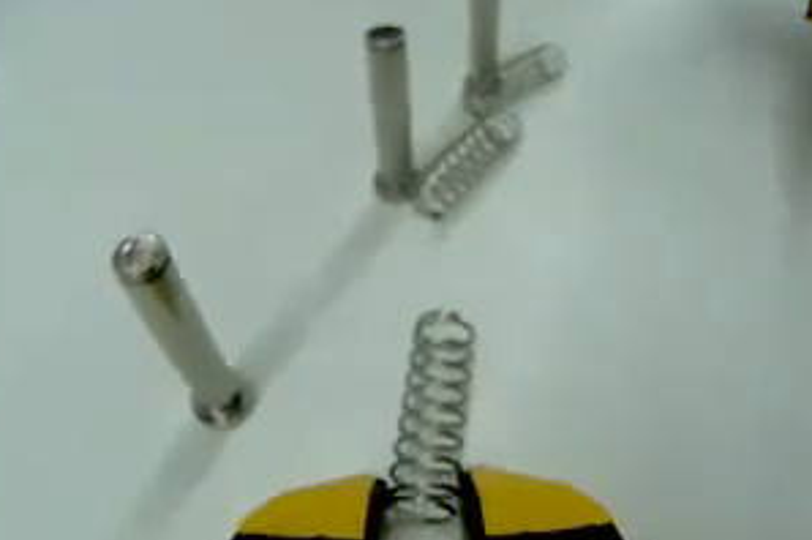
* **width across the small silver coil spring near <426, 475>:** 1.7 cm
* **depth at the bare metal pin near <145, 265>:** 9.9 cm
* **depth reading for the small silver coil spring near <426, 475>:** 12.3 cm
